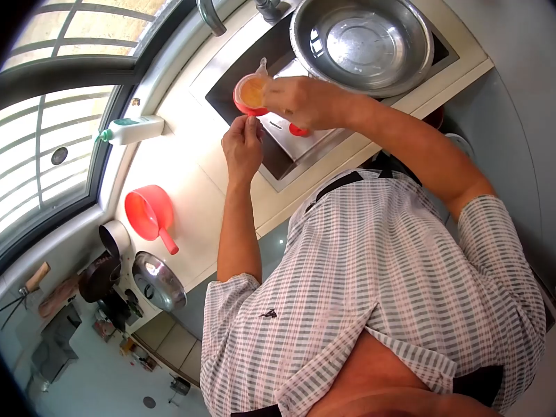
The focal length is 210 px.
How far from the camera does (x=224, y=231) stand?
0.409 meters

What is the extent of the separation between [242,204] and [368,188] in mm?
226

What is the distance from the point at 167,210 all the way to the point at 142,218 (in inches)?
7.22

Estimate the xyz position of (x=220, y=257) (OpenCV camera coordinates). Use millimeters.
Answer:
(-116, 98, 412)

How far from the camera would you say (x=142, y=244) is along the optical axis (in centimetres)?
96.6

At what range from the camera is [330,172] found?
1.795 ft

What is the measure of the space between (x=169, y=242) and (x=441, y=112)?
138.9 cm

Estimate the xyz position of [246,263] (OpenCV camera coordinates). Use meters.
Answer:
(-0.062, 0.104, 0.400)

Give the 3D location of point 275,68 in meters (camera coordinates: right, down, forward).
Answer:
(-0.021, -0.500, 0.645)

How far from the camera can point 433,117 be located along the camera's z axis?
2.718 ft

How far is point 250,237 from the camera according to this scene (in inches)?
16.44

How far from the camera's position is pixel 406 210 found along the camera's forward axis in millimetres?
265

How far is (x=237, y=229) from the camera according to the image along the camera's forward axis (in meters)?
0.395

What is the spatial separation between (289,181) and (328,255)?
1.197 feet

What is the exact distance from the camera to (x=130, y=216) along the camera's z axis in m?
0.748

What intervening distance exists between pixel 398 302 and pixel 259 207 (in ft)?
1.747

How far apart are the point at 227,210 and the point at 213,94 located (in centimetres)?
38.9

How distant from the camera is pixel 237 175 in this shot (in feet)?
1.245
